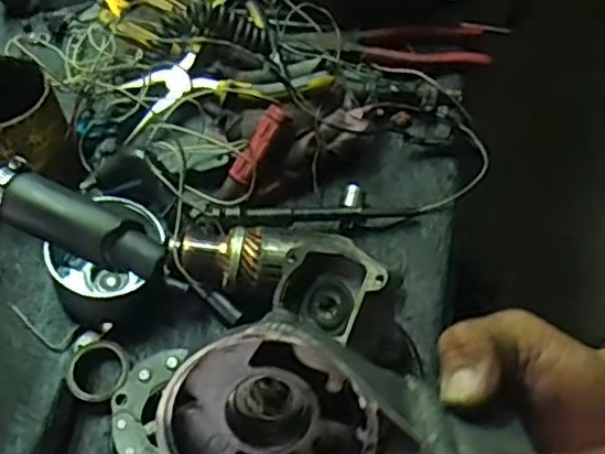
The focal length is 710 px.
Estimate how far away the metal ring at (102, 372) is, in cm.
55.0
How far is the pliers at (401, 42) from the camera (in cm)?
69.7
